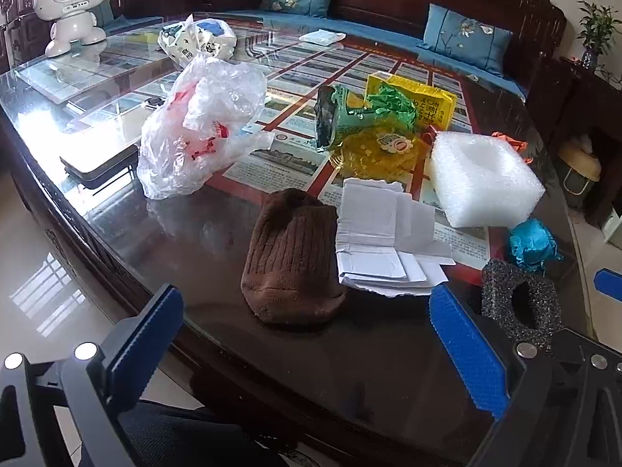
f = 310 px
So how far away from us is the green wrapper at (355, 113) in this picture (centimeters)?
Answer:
31.0 cm
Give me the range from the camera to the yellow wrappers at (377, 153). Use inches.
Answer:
10.4 in
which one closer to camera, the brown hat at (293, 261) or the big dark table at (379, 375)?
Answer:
The big dark table
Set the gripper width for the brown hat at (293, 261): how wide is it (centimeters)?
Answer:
5.5 cm
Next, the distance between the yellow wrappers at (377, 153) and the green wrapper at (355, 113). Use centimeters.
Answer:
6.8 cm
